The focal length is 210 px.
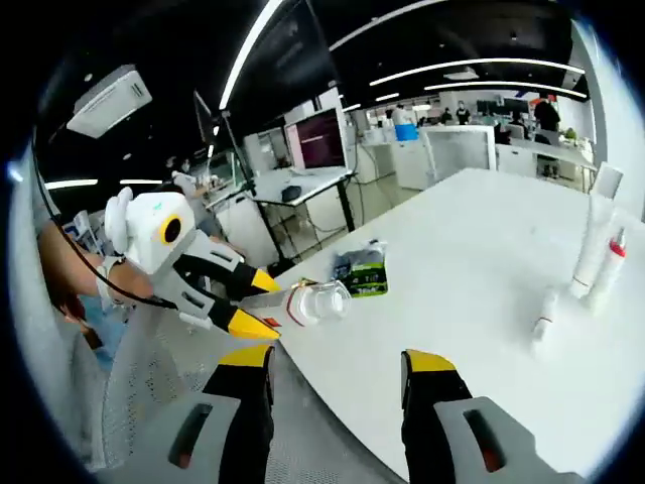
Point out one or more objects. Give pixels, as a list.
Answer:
- small bottle (544, 313)

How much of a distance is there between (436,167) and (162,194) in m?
1.36

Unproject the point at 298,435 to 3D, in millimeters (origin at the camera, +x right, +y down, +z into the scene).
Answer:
(-44, 217, 183)

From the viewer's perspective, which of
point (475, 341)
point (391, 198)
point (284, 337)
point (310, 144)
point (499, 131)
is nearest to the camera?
point (475, 341)

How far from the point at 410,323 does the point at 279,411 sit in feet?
0.74

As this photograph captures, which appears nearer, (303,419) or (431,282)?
(303,419)

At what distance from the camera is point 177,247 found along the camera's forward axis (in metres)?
0.16

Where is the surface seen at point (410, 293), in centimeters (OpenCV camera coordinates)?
(12.7, 6.9, 34.3)

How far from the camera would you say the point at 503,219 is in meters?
0.44

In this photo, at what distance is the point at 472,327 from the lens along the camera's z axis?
0.811ft

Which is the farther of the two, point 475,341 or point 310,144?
point 310,144

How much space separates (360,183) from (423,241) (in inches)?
139.55

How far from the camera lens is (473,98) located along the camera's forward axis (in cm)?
348.3

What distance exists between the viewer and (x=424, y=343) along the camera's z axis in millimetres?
256

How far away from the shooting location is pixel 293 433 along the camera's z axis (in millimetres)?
186

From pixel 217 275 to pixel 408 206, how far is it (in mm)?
609

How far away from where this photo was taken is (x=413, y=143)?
2.38 metres

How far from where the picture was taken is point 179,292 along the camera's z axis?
0.499ft
